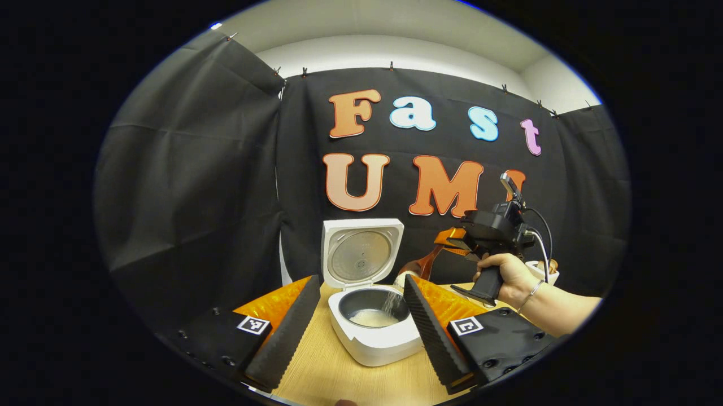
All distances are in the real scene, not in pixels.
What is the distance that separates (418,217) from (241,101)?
1045 millimetres

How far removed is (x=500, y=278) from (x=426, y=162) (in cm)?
71.6

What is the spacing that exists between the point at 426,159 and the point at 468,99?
0.530 meters

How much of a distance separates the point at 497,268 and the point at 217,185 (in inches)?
32.07

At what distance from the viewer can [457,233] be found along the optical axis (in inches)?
11.13

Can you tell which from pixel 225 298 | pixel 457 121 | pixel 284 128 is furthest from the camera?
pixel 284 128

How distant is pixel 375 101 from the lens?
0.806 m

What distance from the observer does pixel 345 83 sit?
812 mm

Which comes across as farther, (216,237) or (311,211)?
(311,211)

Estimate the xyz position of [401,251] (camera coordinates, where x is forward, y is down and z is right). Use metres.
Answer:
(0.839, 0.257, 0.187)

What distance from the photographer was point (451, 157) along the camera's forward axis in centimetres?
76.8

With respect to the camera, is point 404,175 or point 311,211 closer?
point 404,175

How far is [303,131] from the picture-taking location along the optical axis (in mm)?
852

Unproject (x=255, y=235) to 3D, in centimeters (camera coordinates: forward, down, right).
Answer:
(72.0, 16.5, -50.0)

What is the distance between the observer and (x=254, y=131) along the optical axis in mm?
679

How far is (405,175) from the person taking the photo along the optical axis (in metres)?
0.813

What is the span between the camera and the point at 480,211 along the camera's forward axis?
0.218m

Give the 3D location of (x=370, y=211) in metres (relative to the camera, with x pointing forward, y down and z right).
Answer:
(0.854, 0.035, 0.035)

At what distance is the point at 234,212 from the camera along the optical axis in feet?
1.969

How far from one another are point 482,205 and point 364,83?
0.983 m

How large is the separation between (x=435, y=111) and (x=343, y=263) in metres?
0.898

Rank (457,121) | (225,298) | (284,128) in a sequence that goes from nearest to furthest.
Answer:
(225,298)
(457,121)
(284,128)
